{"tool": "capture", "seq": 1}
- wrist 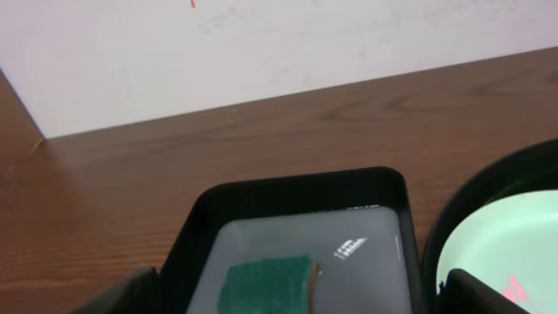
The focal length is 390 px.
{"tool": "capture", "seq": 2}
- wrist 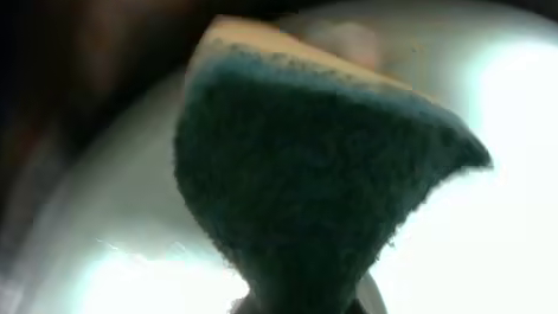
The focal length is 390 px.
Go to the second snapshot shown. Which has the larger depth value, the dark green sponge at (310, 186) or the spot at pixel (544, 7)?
spot at pixel (544, 7)

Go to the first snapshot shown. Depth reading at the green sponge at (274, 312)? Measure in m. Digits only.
0.249

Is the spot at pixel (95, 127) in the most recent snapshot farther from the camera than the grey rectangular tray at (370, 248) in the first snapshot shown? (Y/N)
N

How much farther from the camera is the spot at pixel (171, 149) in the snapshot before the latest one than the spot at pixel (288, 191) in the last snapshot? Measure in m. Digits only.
0.486

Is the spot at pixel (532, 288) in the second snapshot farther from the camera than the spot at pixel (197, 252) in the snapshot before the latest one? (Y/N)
N

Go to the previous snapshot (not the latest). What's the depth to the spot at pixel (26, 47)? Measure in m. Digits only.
0.628

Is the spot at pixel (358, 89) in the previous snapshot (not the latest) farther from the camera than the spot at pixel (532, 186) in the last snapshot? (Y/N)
Y

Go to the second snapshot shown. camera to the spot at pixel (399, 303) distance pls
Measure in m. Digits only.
0.125

